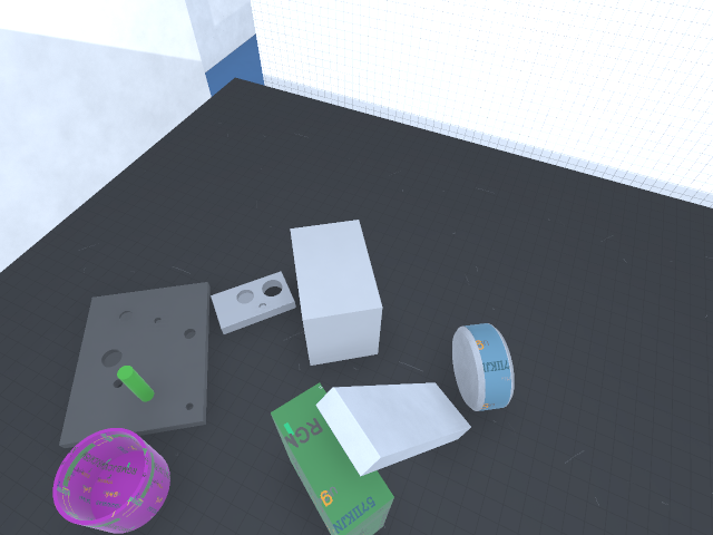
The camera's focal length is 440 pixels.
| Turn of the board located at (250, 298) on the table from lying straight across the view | 25° |
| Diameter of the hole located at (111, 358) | 0.9 inches |
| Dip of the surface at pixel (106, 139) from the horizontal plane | 90° |
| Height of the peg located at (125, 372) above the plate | 2.2 inches |
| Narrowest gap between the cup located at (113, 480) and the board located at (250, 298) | 5.5 inches |
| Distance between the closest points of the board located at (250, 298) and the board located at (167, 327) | 0.2 inches |
